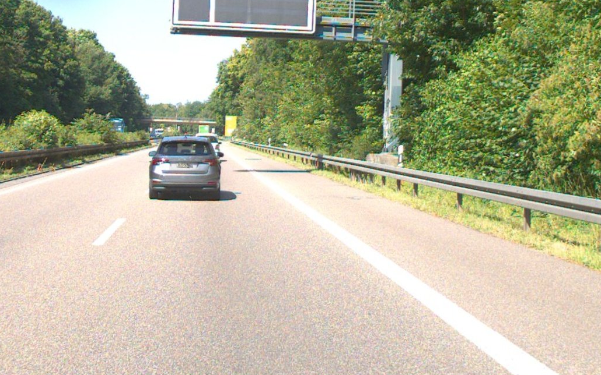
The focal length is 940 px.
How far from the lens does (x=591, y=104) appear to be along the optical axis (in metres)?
16.7

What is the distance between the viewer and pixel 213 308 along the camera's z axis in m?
8.27

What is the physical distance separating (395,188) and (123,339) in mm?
19497

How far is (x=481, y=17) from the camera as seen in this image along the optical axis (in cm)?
2831

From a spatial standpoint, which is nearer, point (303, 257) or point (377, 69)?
point (303, 257)

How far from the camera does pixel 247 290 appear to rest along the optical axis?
933 cm

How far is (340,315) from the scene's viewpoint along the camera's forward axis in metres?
8.18

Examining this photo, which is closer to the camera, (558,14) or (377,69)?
(558,14)

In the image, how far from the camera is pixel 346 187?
27591 mm

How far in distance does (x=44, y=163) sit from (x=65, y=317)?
106 ft

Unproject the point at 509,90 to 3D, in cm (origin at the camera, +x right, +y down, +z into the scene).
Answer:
(449, -201, 2060)

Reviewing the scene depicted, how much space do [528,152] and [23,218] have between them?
10.5 m

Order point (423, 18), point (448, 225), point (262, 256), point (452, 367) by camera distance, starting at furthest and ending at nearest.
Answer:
point (423, 18)
point (448, 225)
point (262, 256)
point (452, 367)

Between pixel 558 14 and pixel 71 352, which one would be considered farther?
pixel 558 14

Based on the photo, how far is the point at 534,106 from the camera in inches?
748

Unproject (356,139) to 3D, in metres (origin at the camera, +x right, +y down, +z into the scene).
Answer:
(2.55, -2.10, 43.34)

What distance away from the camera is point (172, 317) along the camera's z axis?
25.8ft

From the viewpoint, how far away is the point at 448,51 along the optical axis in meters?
28.9

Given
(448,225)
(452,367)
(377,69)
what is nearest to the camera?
(452,367)

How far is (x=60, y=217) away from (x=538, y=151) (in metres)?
8.76

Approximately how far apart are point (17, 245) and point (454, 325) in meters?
6.88

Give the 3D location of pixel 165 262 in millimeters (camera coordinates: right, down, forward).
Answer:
(-1590, 845, 11054)

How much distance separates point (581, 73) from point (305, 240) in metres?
6.86
